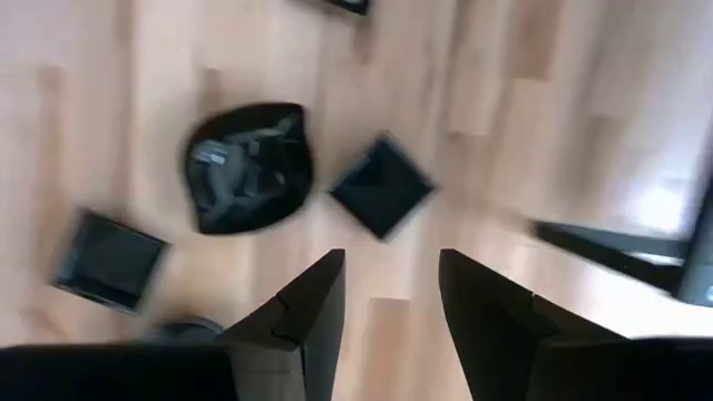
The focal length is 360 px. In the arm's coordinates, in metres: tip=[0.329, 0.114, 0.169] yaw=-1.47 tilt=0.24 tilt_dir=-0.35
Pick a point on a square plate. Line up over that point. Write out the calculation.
Square plate: at (382, 188)
Going straight down, the gripper lands at: (353, 193)
Error right in the image ≈ 0.022 m
Error up in the image ≈ 0.004 m
Image right, in the arm's axes = (cos(yaw), sin(yaw)) = (cos(-1.47), sin(-1.47)) = (0.101, -0.995)
Image up, in the arm's axes = (-sin(yaw), cos(yaw)) = (0.995, 0.101)
Move = error right * image right + error up * image up = 0.022 * (0.101, -0.995) + 0.004 * (0.995, 0.101) = (0.006, -0.021) m
Target = tip + move = (0.329, 0.114) + (0.006, -0.021) = (0.335, 0.093) m
Distance to move = sqrt(0.006^2 + (-0.021)^2) = 0.022 m
Lined up before moving (within 0.02 m)? 0.022 >= 0.02, so no
